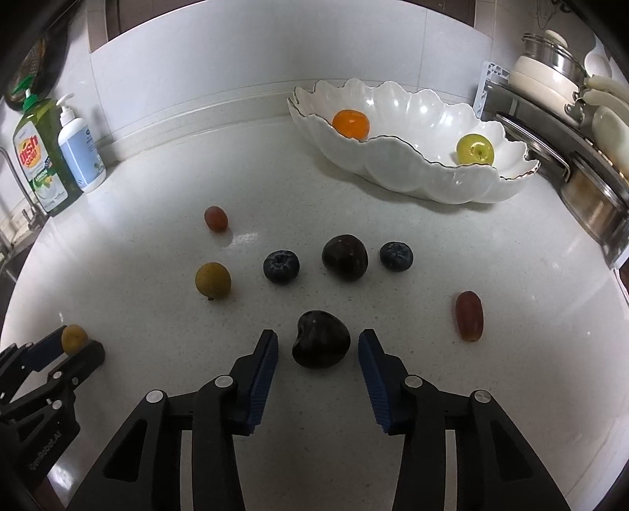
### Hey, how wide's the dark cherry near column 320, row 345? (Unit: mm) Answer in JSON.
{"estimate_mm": 25}

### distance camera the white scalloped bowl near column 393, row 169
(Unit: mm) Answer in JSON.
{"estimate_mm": 152}

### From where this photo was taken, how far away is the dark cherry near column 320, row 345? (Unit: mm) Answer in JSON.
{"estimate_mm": 106}

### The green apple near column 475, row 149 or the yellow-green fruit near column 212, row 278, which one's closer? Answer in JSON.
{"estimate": "yellow-green fruit"}

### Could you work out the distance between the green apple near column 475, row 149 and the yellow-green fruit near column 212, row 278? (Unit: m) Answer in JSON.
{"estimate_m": 0.28}

